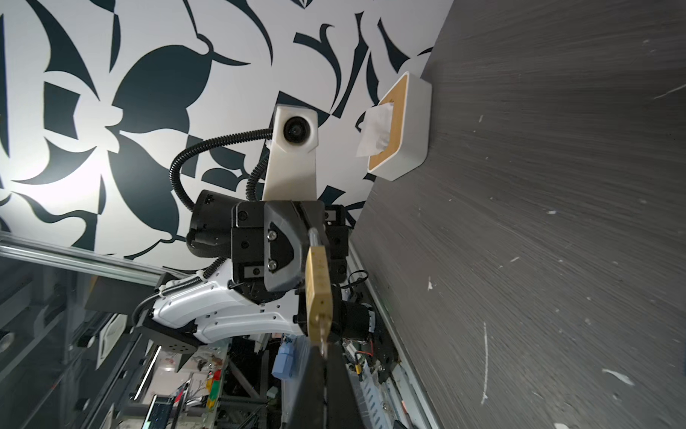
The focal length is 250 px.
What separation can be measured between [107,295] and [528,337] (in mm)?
982

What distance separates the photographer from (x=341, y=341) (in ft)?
1.666

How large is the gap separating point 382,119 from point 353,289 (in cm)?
35.8

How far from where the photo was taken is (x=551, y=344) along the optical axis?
9.58 inches

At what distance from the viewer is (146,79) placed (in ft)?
1.681

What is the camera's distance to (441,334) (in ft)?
1.153

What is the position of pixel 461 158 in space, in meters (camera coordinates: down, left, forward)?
(-0.082, -0.182, 0.407)

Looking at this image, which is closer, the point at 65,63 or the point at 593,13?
the point at 593,13

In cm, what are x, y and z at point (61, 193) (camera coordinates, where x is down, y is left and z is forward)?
(-4.7, 66.8, 55.2)

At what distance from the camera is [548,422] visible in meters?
0.231

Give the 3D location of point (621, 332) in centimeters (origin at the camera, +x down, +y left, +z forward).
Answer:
(8.4, -21.0, 20.9)

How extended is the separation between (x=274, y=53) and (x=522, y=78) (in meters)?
0.475

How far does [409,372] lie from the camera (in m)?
0.381

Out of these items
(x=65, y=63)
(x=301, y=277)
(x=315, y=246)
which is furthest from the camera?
(x=65, y=63)

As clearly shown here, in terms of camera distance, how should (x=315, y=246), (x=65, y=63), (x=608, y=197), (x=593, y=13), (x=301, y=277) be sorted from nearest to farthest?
(x=315, y=246), (x=301, y=277), (x=608, y=197), (x=593, y=13), (x=65, y=63)

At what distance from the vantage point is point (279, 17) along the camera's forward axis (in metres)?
0.536

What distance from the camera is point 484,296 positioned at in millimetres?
312

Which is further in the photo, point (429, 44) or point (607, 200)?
point (429, 44)

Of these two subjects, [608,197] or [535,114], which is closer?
[608,197]

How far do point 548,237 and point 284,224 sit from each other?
265mm

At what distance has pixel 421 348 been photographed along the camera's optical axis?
377 mm

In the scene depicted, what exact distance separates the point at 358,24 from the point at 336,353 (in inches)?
26.45

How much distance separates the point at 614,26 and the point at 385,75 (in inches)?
17.05
